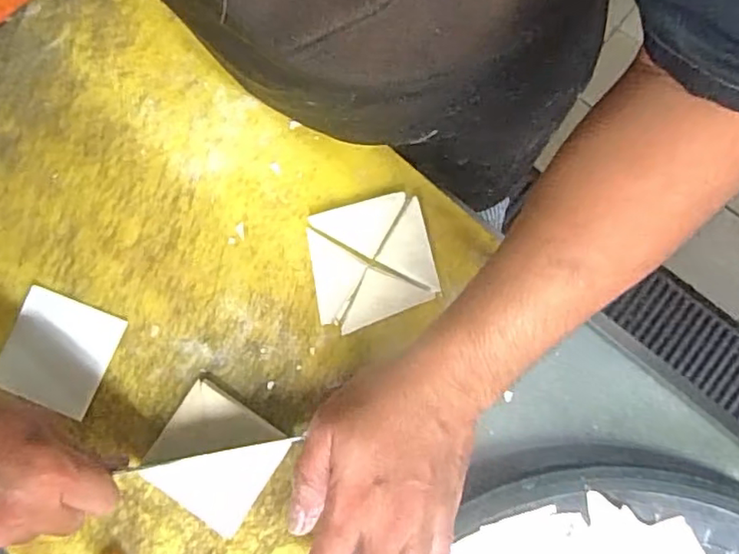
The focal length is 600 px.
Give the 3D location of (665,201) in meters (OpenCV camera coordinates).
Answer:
(0.147, -0.038, 0.305)

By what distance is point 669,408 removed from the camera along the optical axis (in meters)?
0.46

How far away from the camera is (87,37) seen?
47.8cm

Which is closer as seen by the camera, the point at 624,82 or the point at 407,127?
the point at 624,82

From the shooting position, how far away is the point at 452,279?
1.470 feet

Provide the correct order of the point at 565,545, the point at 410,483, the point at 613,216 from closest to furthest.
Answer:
the point at 613,216 < the point at 410,483 < the point at 565,545

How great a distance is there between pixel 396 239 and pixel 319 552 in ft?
0.71

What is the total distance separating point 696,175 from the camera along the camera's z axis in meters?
0.30

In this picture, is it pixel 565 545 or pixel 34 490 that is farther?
pixel 565 545

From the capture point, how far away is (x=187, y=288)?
44.3 centimetres

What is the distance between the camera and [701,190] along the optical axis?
0.985 ft

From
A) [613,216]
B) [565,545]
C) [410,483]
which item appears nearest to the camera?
[613,216]

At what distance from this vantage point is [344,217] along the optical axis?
45.0cm

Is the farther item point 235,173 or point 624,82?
point 235,173

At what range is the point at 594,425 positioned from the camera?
459 millimetres

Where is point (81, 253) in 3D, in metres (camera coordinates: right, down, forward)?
(-0.216, -0.018, 0.444)

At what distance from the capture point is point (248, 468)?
16.00 inches

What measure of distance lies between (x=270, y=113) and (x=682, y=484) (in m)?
0.40

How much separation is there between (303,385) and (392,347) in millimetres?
70

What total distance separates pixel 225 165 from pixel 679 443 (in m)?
0.39

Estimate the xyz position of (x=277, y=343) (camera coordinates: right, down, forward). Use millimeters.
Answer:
(-67, 48, 438)

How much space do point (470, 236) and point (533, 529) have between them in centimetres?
21.0

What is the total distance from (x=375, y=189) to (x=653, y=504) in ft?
0.95
